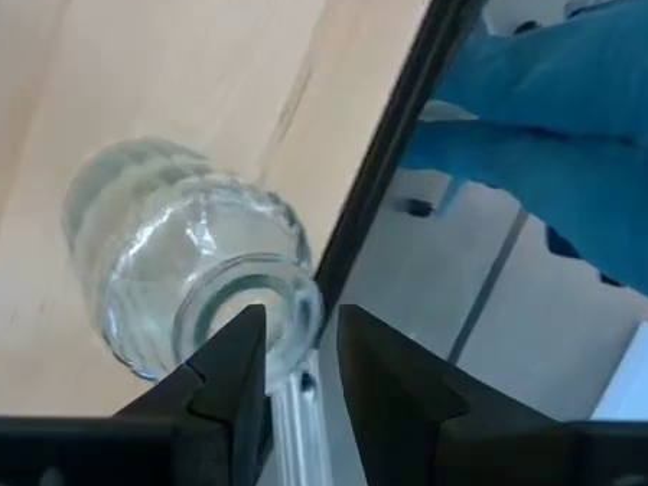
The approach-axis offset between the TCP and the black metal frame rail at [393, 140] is 13.9 cm.
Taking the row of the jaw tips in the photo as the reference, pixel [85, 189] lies above it.
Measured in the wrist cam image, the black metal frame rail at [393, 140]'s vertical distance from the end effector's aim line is 2.5 cm up.
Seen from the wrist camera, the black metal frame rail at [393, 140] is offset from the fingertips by 5.3 cm right.
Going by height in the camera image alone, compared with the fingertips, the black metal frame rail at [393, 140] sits higher.
